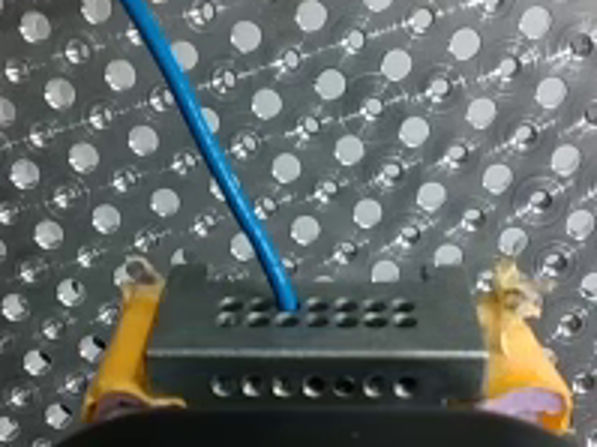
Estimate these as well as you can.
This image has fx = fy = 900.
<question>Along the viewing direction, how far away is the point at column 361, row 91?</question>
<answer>About 0.268 m.</answer>
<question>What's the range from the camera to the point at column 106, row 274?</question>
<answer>About 0.289 m.</answer>
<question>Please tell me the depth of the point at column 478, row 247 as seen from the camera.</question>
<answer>About 0.277 m.</answer>
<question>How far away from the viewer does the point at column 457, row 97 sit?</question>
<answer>About 0.266 m.</answer>
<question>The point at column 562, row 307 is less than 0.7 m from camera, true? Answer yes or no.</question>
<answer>Yes.</answer>
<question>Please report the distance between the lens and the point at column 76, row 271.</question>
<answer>About 0.289 m.</answer>
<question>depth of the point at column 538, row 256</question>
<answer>About 0.275 m.</answer>
